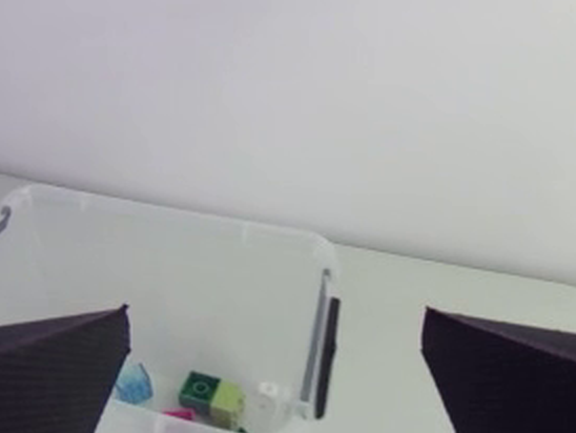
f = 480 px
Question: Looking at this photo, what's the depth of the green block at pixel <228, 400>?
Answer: 0.379 metres

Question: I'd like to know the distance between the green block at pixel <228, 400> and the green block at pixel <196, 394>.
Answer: 0.032 metres

